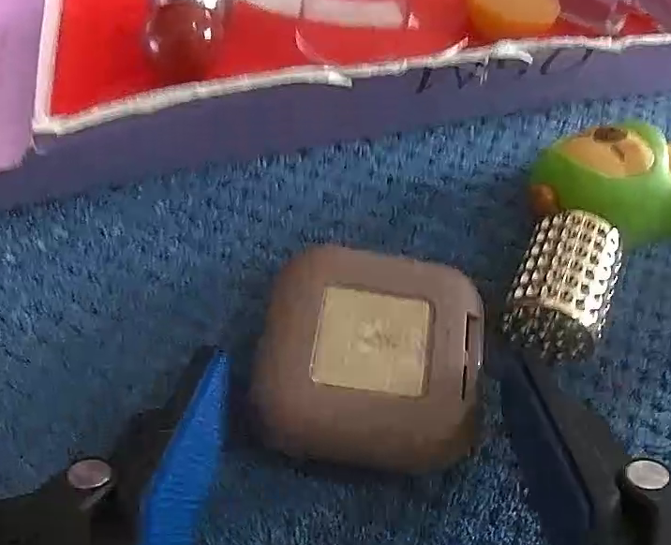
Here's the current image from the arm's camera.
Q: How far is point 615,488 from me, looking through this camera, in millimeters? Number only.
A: 72
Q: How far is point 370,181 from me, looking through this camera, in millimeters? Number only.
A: 164
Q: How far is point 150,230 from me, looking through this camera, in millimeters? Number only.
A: 149
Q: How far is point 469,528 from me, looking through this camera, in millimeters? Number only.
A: 118
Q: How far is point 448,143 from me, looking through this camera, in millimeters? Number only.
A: 176
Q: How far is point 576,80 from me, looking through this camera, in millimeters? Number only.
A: 167
